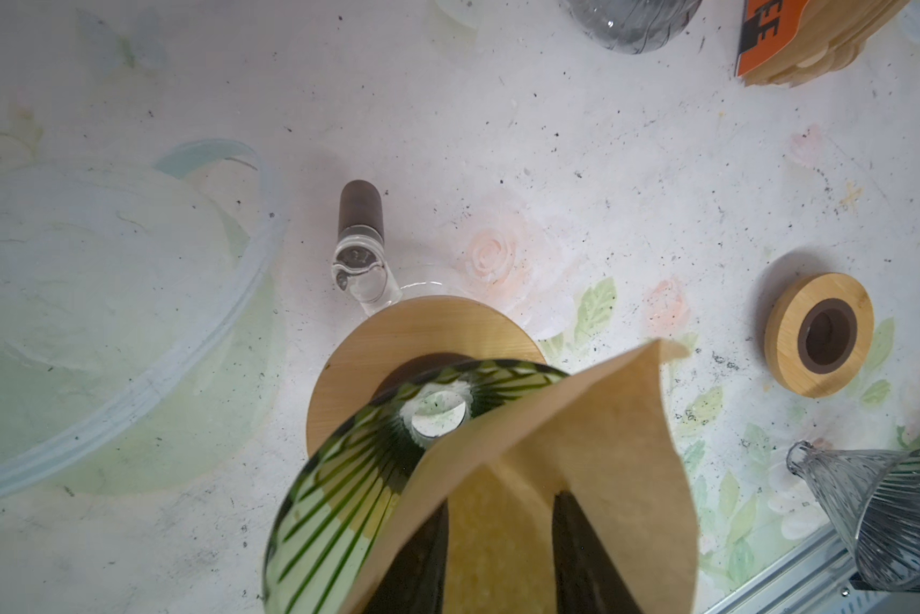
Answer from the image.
**Question:** Which way should the end effector shift to line up with the wooden collar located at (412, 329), left or right?
**Answer:** left

**Question:** I want to know how far the wooden collar is from the camera. In inches, please. Round it. Digits only.
**Answer:** 5

